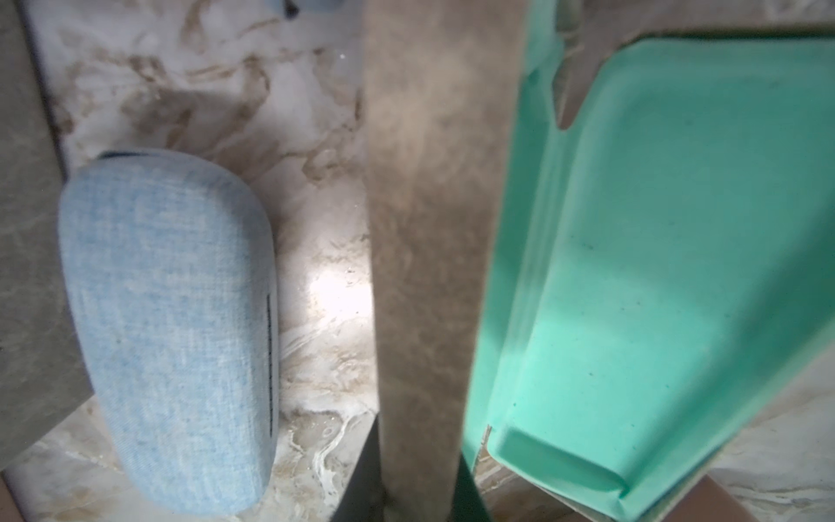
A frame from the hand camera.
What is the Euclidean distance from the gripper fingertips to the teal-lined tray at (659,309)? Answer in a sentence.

Measured from the fingertips, the teal-lined tray at (659,309) is 10.0 centimetres away.

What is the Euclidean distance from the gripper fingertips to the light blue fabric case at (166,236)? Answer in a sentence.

Measured from the fingertips, the light blue fabric case at (166,236) is 9.2 centimetres away.

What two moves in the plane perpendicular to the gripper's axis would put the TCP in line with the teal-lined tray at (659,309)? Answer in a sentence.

Aligning the claw with the teal-lined tray at (659,309) in the tool frame takes 9.3 centimetres right and 2.3 centimetres up.

